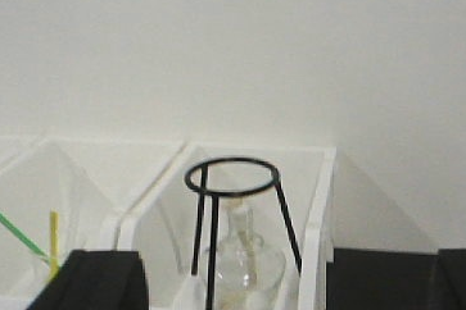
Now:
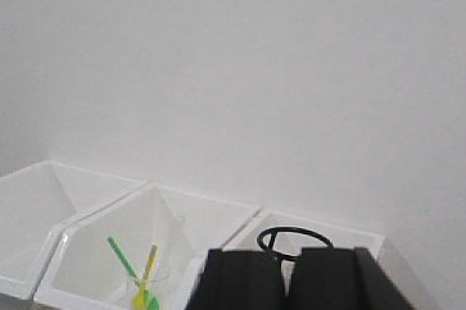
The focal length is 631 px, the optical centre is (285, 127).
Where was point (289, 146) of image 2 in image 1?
[205, 64]
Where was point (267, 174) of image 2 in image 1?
[186, 102]
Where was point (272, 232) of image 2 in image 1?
[203, 167]
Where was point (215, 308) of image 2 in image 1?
on the gripper
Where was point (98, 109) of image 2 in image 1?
out of view
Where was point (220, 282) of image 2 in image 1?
on the gripper
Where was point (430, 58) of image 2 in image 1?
out of view
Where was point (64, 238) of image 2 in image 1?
out of view
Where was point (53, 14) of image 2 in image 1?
out of view
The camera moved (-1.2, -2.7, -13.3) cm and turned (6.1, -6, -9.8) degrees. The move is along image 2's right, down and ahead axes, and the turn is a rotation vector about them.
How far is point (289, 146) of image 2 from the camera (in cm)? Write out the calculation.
In image 1: (205, 64)
Lens distortion: small
With the camera's turn undone = (205, 64) rotated by (-6.1, 6, 9.8) degrees = (278, 124)
Shift in y = 124 − 146 = -22 px
Pixels from centre = 124 − 127 = -3 px
Depth = (focal length × move down − pixels from centre × move ahead) ÷ shift = (631 × (-2.7) − (-3) × (-13.3)) ÷ (-22) = (-1703.7 − 39.9) ÷ (-22) = -1743.6 ÷ (-22) = 79.3 cm
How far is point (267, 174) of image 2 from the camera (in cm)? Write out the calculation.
In image 1: (186, 102)
Lens distortion: small
With the camera's turn undone = (186, 102) rotated by (-6.1, 6, 9.8) degrees = (252, 158)
Shift in y = 158 − 174 = -16 px
Pixels from centre = 158 − 127 = 31 px
Depth = (focal length × move down − pixels from centre × move ahead) ÷ shift = (631 × (-2.7) − 31 × (-13.3)) ÷ (-16) = (-1703.7 − (-412.3)) ÷ (-16) = -1291.4 ÷ (-16) = 80.7 cm
